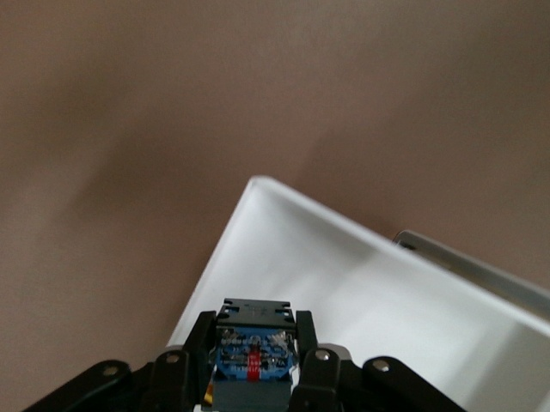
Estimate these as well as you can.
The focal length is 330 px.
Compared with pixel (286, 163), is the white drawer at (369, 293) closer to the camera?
yep
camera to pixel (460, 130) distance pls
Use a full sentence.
The z-distance from the camera to pixel (460, 130) is 0.362 metres.
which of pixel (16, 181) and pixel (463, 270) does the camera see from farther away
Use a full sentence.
Given pixel (16, 181) and pixel (463, 270), the farther one from the lens is pixel (16, 181).
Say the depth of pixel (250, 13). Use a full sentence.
The image puts pixel (250, 13) at a depth of 0.327 metres.
